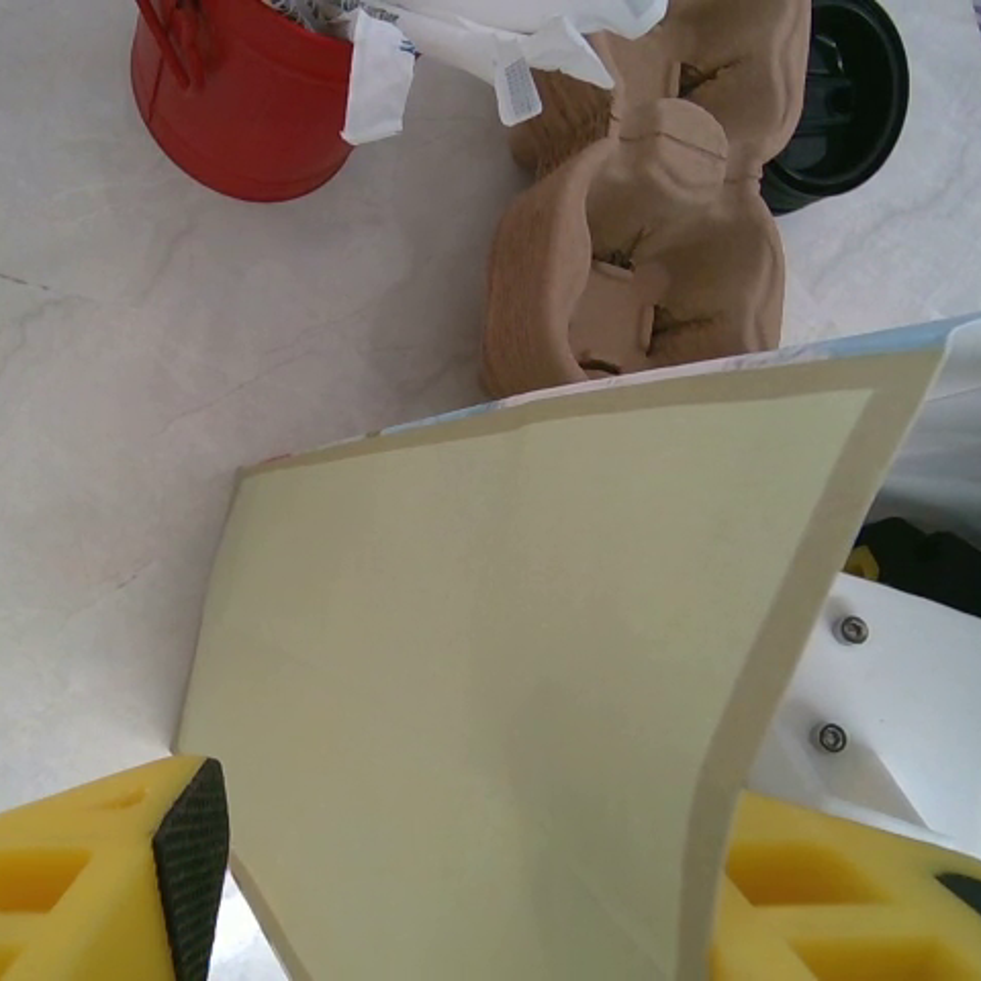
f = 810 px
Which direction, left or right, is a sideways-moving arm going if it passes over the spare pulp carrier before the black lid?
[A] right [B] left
[A]

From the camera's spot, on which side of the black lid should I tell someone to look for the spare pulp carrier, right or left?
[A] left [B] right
[A]

